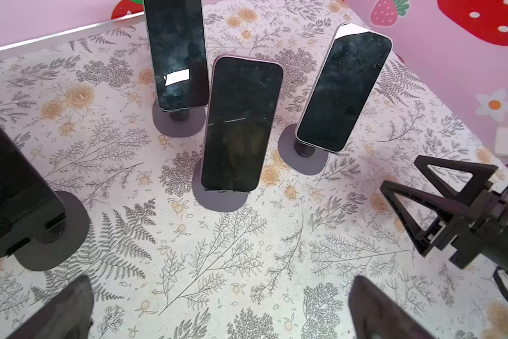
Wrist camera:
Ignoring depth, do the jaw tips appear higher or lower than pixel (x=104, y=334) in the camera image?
higher
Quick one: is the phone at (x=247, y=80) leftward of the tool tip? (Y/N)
N
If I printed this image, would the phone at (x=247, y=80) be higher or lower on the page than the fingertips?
higher
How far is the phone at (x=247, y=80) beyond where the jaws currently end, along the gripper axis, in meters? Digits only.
0.196
